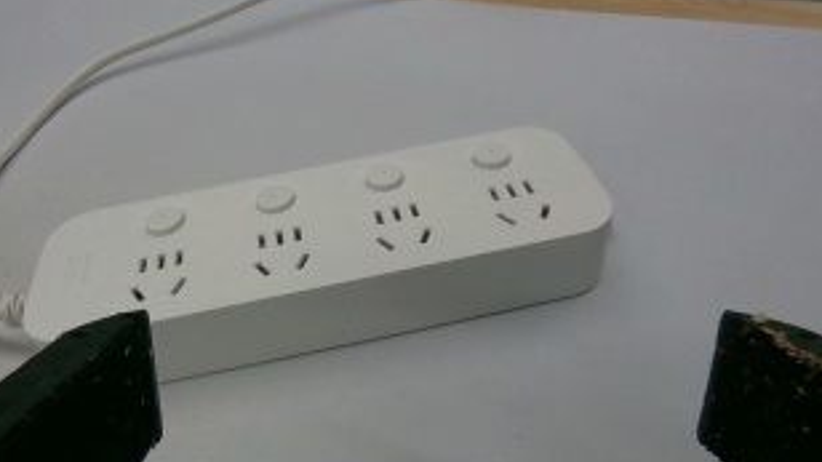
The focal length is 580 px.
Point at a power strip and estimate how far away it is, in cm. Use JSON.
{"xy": [431, 236], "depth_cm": 19.3}
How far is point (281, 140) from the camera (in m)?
0.299
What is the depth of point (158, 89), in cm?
35.5
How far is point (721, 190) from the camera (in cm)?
23.8
